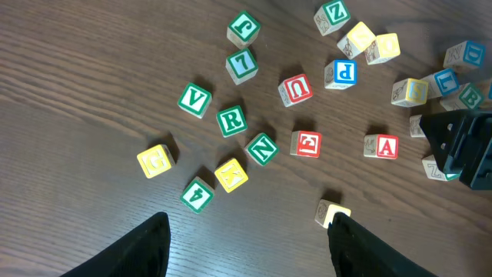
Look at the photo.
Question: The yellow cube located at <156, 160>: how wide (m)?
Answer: ~0.033 m

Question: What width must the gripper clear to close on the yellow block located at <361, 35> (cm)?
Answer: ~2.8 cm

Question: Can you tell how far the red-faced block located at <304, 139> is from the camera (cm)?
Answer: ~30.6 cm

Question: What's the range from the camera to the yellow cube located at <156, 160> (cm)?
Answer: ~28.5 cm

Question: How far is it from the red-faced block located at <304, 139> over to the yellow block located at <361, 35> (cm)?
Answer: ~15.5 cm

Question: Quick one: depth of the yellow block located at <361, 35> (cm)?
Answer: ~31.9 cm

